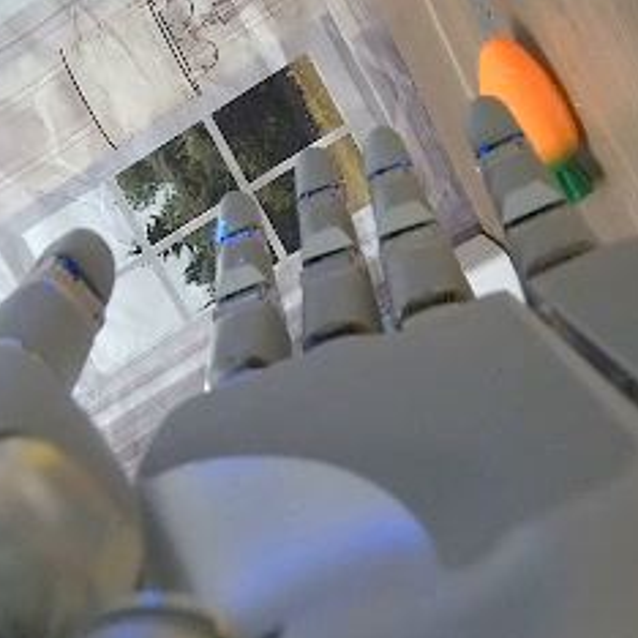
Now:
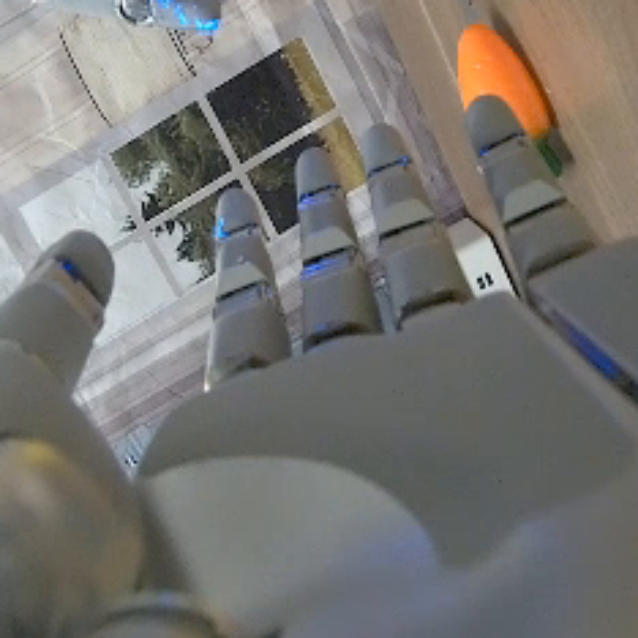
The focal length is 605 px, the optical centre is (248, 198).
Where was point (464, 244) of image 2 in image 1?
[481, 260]
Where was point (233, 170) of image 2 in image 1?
[240, 188]
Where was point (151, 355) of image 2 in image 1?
[160, 383]
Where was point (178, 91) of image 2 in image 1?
[183, 111]
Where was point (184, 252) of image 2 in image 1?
[191, 275]
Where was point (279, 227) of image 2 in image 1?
[288, 246]
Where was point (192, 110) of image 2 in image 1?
[197, 129]
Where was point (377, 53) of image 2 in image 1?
[385, 67]
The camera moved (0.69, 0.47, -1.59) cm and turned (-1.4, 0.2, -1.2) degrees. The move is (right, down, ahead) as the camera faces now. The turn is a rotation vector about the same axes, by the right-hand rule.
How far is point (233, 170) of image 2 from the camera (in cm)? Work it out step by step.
In image 1: (240, 188)
Lens distortion: small
Corrected for the turn = (240, 188) rotated by (1.4, -0.2, 1.2) degrees = (238, 173)
Shift in x = 238 − 233 = 5 px, too small to triangulate
Depth by eye ≈ 66.8 cm
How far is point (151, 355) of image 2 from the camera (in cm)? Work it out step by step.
In image 1: (160, 383)
Lens distortion: small, but non-square pixels can throw off triangulation
Depth by eye ≈ 69.1 cm
